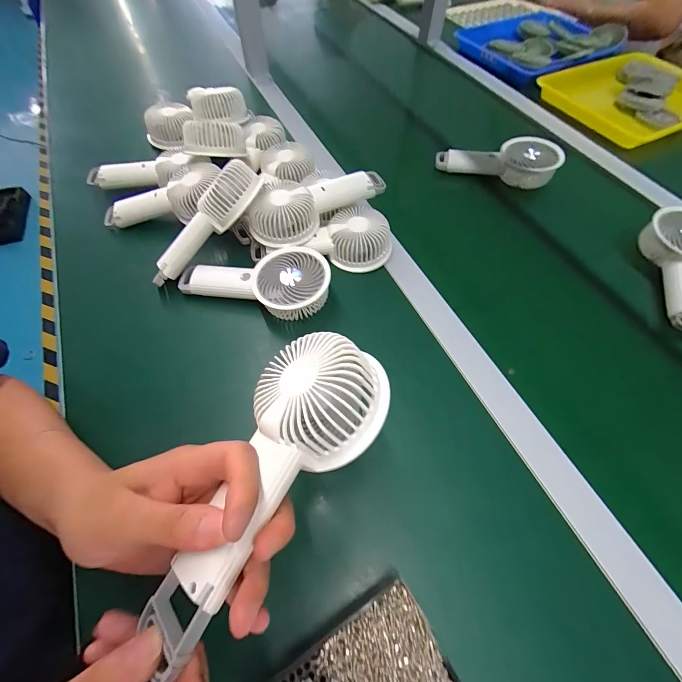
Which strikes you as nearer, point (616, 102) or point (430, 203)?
point (430, 203)

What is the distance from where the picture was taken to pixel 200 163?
0.438 metres

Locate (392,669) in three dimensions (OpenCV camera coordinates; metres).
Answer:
(0.036, 0.227, 0.228)

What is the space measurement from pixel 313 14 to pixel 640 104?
890 mm

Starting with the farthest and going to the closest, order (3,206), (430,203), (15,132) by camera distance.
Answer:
(15,132) → (3,206) → (430,203)

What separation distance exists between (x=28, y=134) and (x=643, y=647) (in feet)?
8.475

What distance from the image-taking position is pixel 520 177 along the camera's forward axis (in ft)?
1.703

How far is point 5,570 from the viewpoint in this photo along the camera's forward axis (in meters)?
0.219

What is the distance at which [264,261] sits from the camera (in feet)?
1.283

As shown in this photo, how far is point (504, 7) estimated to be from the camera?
1008mm

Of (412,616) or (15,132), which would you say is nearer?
(412,616)

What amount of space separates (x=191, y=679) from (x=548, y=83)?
100.8 centimetres

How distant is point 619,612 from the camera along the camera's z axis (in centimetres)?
27.0

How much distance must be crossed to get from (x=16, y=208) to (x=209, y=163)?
61.19 inches

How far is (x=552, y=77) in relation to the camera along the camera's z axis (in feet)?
2.234

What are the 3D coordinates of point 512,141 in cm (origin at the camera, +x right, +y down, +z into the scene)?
(27.7, -32.4, 52.5)

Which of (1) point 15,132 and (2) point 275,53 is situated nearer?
(2) point 275,53

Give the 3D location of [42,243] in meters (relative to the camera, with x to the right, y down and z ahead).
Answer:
(-1.232, -0.403, 1.323)

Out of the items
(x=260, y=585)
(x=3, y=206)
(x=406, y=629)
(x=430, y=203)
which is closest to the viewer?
(x=260, y=585)

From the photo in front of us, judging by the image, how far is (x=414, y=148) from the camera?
43.97 inches

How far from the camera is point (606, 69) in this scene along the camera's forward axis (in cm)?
69.6

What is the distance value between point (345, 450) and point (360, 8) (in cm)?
118.9

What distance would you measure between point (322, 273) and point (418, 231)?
1.274 ft
